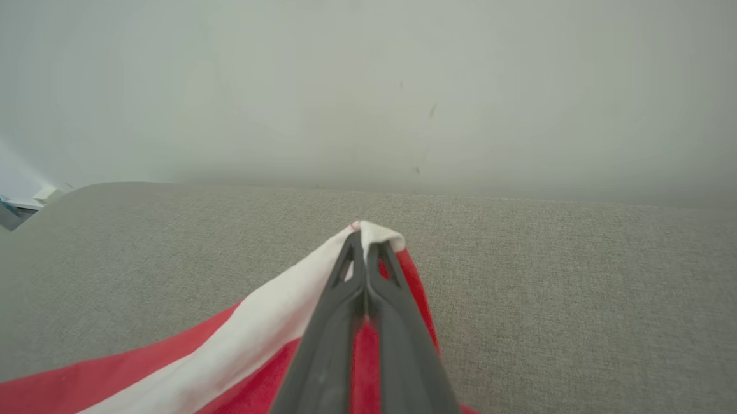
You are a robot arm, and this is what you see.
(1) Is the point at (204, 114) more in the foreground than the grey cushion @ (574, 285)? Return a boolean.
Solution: False
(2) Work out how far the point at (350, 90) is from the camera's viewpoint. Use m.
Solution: Estimated at 0.384 metres.
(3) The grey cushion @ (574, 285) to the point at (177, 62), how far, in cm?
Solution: The distance is about 51.8 centimetres.
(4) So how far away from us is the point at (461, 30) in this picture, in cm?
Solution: Roughly 30.5 centimetres from the viewpoint.
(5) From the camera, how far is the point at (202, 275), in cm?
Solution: 26.2 centimetres, roughly.
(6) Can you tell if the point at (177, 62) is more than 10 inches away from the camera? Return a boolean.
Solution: True
